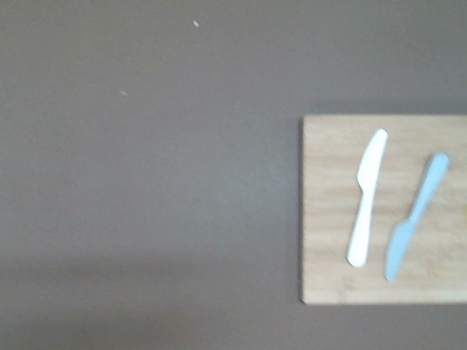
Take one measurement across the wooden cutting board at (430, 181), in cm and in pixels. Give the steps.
Actual size ≈ 23.7 cm
Edges: (430, 116), (430, 302)
Size in pixels = 302 - 116 = 186 px
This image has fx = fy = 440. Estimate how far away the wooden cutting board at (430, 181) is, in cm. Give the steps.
Distance from the camera = focal length × actual size / size in pixels = 440 × 23.7 / 186 = 56.1 cm
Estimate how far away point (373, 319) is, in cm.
56.4
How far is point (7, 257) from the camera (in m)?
0.553
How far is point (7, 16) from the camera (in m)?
0.543
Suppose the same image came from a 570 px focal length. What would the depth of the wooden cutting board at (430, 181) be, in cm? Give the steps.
Distance from the camera = focal length × actual size / size in pixels = 570 × 23.7 / 186 = 72.6 cm
